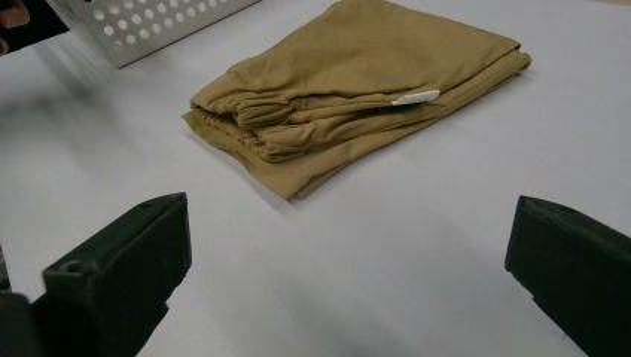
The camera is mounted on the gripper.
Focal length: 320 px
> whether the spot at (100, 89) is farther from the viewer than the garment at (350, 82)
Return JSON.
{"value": true}
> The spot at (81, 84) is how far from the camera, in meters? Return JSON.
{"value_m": 0.345}
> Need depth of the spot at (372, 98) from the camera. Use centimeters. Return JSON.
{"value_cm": 21.1}
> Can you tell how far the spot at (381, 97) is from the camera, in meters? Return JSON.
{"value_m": 0.212}
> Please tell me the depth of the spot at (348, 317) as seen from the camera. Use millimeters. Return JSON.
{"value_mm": 151}
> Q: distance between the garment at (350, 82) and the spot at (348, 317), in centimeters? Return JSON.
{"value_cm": 15.8}
